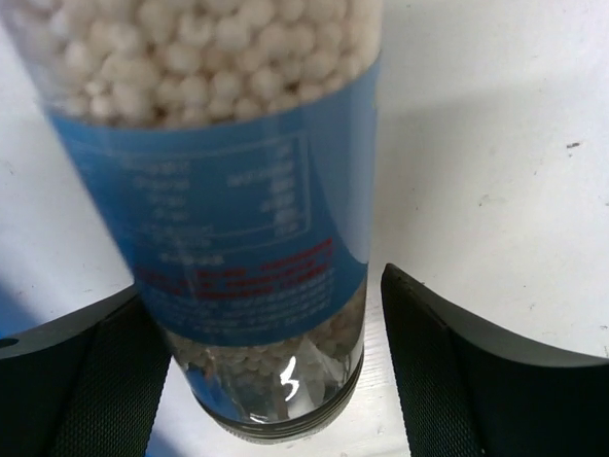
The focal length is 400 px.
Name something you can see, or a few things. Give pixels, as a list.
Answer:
- tall bottle (238, 181)

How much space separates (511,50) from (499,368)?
0.087 meters

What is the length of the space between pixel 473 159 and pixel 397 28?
0.052 m

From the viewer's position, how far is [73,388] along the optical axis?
0.076 meters

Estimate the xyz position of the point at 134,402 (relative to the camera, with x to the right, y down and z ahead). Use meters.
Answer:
(-0.044, 0.045, 0.104)

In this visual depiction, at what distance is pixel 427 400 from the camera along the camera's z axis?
0.097m

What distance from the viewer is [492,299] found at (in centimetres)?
18.7

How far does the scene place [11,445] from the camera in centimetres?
6.3

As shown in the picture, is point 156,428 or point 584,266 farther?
point 156,428

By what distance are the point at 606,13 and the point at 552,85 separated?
0.020m

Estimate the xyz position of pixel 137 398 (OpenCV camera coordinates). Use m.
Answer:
(-0.044, 0.045, 0.106)

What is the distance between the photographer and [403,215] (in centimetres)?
14.4

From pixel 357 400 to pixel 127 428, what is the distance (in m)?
0.167

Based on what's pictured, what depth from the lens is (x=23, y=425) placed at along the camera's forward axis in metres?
0.063

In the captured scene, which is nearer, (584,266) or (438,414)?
(438,414)

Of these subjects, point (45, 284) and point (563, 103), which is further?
point (45, 284)

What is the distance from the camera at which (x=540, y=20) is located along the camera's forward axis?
0.341 ft

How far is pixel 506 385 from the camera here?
61 mm
